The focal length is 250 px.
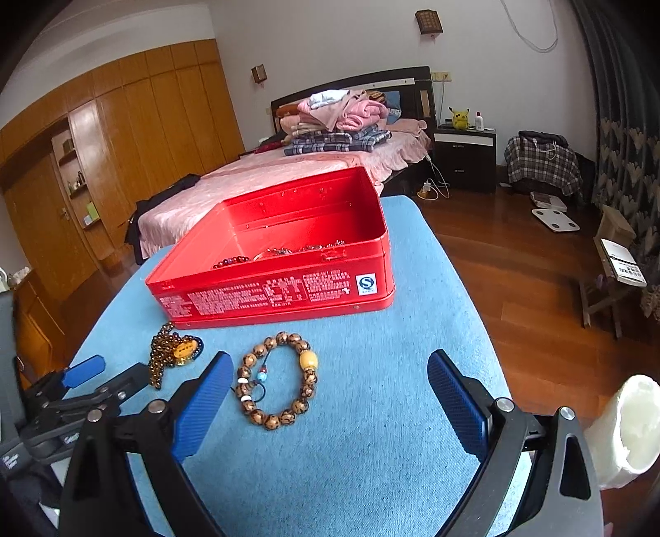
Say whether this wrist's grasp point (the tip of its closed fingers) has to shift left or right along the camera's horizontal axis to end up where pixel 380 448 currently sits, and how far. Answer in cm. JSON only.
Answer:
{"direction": "right", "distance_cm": 2.8}

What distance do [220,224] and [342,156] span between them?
943 millimetres

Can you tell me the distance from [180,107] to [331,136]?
2.708 meters

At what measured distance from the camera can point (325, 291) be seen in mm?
202

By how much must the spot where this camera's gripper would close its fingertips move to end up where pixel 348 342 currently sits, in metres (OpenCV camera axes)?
(0.013, 0.011, 0.065)

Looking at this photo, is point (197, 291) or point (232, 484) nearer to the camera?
point (232, 484)

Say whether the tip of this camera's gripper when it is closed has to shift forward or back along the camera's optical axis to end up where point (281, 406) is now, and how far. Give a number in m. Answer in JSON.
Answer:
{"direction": "forward", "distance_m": 0.031}

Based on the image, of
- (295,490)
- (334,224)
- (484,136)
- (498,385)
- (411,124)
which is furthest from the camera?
(411,124)

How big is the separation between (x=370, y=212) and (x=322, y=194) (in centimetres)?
10.3

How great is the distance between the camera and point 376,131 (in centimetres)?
122.5

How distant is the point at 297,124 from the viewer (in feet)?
4.365

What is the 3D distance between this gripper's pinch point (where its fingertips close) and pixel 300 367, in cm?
6.7

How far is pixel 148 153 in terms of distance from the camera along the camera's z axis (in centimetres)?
221.3

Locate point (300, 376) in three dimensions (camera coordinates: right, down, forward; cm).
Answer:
(-2.2, 7.0, 17.8)

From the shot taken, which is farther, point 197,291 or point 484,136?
point 484,136

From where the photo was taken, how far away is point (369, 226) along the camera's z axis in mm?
326

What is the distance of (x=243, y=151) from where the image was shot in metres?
3.338

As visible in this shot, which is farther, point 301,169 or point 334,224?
point 301,169

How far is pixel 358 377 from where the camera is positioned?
0.550ft

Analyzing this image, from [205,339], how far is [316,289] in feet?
0.425

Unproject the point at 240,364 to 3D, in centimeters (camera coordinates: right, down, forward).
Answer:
(-7.6, 7.0, 19.7)

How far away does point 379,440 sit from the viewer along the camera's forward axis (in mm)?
128

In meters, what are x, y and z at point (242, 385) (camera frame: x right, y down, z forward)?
(-0.065, 0.076, 0.168)

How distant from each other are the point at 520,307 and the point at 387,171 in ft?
3.256

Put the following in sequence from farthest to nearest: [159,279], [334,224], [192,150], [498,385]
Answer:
1. [192,150]
2. [334,224]
3. [159,279]
4. [498,385]

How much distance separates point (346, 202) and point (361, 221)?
0.053 m

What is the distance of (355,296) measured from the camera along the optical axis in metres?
0.204
